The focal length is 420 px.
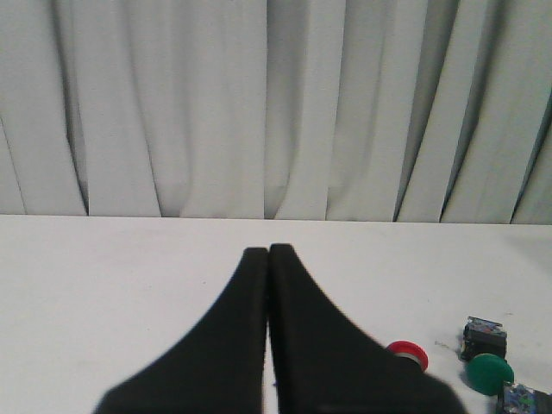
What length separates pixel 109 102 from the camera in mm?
580

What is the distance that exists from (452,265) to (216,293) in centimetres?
32.9

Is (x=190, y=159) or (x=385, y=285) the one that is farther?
(x=190, y=159)

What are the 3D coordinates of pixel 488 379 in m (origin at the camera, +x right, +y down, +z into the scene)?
(0.181, 0.164, 0.365)

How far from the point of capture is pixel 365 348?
0.073m

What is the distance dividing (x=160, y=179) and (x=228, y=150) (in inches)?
4.47

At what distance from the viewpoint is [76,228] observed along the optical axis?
2.023 ft

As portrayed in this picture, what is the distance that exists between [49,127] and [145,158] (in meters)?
0.133

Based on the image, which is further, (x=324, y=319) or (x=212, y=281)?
(x=212, y=281)

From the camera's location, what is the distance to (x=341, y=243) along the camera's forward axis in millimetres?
620

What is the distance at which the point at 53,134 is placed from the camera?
0.596 m

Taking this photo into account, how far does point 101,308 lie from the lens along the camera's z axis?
451 millimetres

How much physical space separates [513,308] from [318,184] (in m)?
0.303

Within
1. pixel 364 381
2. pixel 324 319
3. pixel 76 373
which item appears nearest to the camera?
pixel 364 381

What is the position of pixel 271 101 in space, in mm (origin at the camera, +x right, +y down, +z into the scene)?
(-8, -125, 611)

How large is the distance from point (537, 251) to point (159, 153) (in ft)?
1.922

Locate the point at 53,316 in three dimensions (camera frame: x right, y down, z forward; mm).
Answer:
(-227, 131, 435)

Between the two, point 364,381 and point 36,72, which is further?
point 36,72

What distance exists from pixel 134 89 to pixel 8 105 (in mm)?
170

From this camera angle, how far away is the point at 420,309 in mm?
487

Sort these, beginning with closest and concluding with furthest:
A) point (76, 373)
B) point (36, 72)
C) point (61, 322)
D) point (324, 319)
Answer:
point (324, 319), point (76, 373), point (61, 322), point (36, 72)

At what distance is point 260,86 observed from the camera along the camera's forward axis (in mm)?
585

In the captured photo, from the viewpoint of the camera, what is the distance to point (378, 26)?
0.583 metres
